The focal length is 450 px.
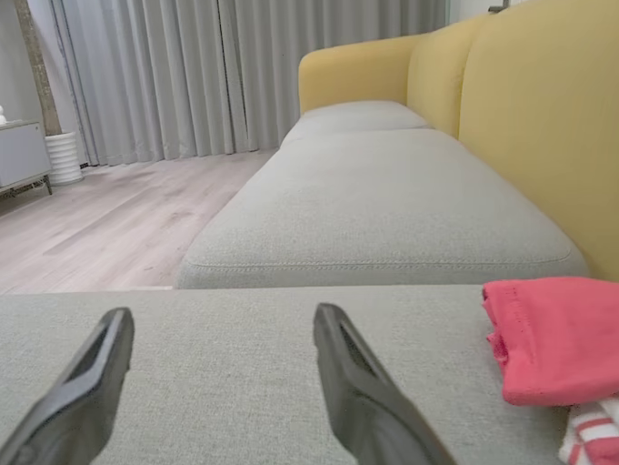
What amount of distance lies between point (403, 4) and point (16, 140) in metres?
2.702

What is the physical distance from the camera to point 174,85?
11.893 feet

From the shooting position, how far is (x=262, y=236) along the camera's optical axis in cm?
67.1

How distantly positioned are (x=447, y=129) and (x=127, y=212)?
150.5 centimetres

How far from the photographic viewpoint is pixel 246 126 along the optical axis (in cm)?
368.5

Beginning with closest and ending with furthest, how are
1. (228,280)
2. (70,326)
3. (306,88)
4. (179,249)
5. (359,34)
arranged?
(70,326)
(228,280)
(179,249)
(306,88)
(359,34)

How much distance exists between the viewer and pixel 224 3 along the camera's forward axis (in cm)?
342.6

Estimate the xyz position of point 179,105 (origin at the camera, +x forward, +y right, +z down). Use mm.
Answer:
(3666, -1059, -1043)

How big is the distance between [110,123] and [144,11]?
0.911m

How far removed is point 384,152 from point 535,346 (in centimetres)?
92.0

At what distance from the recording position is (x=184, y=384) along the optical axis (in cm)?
28.7

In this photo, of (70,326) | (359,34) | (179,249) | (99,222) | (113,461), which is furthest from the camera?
(359,34)

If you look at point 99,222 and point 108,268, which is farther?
point 99,222

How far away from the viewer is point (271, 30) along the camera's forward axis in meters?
3.473

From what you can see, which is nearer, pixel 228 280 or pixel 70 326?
pixel 70 326

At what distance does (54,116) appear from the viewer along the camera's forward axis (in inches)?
122.32

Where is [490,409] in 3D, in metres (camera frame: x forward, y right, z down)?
(0.268, 0.102, 0.101)

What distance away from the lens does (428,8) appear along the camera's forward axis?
338.6 cm

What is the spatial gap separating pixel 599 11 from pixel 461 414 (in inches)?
28.02

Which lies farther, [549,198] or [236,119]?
[236,119]

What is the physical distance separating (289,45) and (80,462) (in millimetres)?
3705

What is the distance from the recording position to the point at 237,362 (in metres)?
0.312

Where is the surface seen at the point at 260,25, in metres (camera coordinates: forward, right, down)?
(3.462, -0.373, -1.515)
